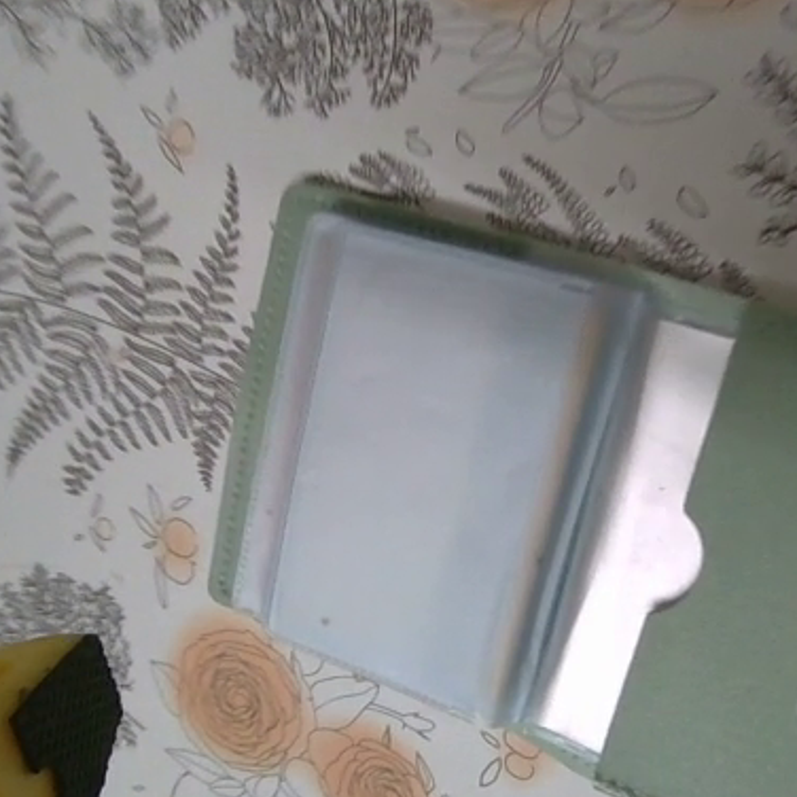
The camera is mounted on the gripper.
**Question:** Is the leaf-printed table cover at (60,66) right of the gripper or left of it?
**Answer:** left

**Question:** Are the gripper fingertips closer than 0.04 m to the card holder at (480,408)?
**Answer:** no

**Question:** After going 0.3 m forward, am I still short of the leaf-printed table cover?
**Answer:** no

